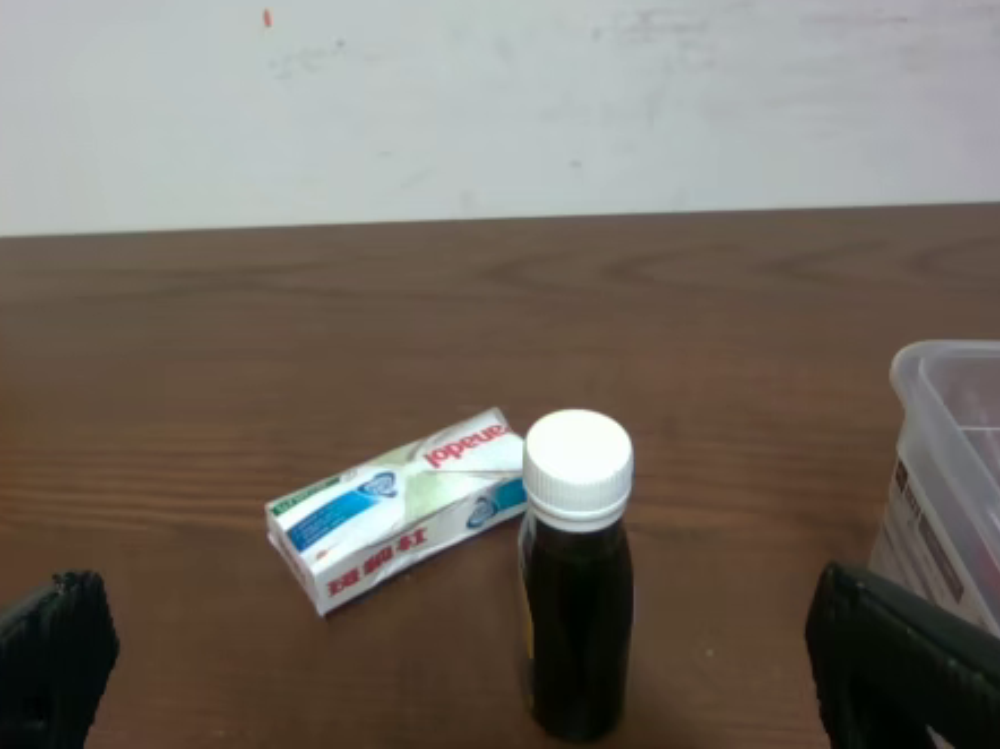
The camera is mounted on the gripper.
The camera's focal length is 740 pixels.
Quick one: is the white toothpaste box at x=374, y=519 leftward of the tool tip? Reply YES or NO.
YES
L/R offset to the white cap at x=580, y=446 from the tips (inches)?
right 1.5 inches
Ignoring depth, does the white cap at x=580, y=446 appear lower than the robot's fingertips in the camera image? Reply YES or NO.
NO
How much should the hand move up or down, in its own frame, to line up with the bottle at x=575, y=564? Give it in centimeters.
down 7.0 centimeters
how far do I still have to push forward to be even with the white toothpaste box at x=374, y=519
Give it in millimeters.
approx. 159 millimeters
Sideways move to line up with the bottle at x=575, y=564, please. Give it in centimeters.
right 3.7 centimeters
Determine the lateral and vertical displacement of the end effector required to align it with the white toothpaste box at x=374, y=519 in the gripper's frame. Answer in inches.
left 1.0 inches; down 4.6 inches
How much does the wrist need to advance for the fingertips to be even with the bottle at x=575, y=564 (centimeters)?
approx. 8.2 centimeters
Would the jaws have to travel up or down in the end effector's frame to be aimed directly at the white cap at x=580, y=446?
down
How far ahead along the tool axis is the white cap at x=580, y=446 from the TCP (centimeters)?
approx. 9.4 centimeters
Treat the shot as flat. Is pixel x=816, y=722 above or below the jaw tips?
below
